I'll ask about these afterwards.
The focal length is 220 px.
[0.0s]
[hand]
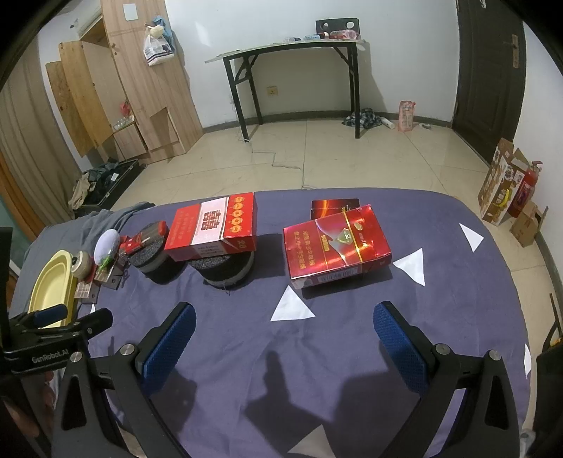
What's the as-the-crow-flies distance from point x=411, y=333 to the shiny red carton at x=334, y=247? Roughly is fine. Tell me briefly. roughly 104 mm
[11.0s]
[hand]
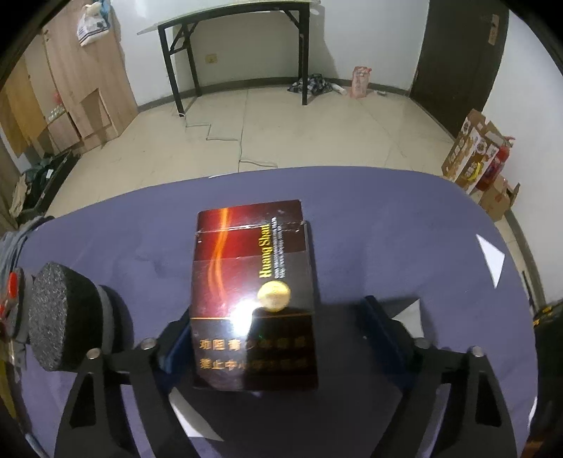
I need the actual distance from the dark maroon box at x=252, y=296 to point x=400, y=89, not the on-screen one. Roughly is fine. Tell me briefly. Roughly 2222 mm.
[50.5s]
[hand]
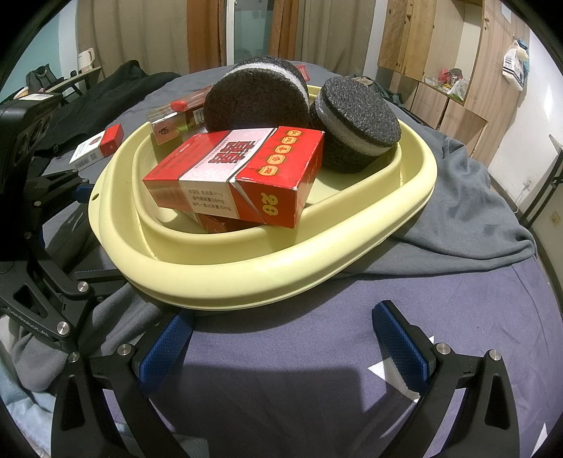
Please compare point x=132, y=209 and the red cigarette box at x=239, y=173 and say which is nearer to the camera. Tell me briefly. The red cigarette box at x=239, y=173.
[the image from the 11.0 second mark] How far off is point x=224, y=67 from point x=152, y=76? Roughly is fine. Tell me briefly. About 629 mm, straight-line.
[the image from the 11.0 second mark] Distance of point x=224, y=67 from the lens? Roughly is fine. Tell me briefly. Depth: 1258 mm.
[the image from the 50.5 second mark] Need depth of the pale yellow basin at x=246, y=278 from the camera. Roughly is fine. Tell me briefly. 68 mm.
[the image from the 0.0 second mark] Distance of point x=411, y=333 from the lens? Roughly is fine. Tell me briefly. That's 71 mm.
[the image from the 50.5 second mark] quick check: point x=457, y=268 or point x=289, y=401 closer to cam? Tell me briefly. It's point x=289, y=401.
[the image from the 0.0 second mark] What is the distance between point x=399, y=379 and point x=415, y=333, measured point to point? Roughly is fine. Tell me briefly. That's roughly 103 mm.
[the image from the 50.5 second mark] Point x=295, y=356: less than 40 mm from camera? No.
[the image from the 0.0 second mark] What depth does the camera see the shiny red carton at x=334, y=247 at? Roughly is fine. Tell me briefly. It's roughly 170 mm from the lens.
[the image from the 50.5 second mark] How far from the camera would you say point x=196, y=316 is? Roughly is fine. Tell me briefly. Its depth is about 105 mm.
